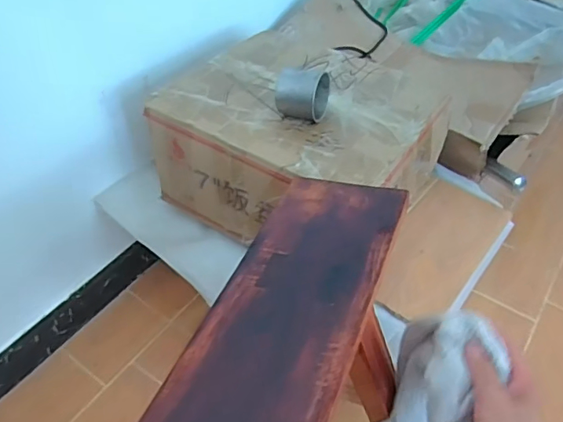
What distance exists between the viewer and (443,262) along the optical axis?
789 millimetres

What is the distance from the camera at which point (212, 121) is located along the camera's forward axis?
0.70m

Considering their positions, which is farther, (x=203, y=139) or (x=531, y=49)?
(x=531, y=49)

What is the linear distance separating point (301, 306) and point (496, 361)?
17.6 cm

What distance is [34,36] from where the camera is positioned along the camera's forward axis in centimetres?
85.6

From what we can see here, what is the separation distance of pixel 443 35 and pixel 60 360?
3.260 feet

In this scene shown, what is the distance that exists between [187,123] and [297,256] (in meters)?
0.29

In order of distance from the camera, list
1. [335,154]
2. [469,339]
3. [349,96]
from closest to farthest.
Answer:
[469,339] < [335,154] < [349,96]

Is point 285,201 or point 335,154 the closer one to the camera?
point 285,201

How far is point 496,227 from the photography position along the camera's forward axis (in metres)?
0.85

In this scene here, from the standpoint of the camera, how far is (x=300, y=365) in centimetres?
41.2

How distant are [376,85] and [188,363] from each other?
53.4 cm

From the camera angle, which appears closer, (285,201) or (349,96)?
(285,201)

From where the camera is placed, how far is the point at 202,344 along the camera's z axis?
1.470ft

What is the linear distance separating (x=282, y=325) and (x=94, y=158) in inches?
25.83

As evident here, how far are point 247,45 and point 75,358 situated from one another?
0.65 meters

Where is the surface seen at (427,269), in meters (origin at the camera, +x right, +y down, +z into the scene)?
(0.226, 0.090, 0.777)

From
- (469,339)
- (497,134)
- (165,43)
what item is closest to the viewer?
(469,339)

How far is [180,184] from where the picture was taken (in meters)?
0.79

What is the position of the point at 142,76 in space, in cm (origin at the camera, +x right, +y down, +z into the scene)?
(-23.5, -22.8, 85.2)

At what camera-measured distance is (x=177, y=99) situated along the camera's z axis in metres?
0.73

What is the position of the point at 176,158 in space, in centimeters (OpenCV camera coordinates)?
(-15.6, -7.9, 75.0)

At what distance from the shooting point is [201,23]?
1.02 meters
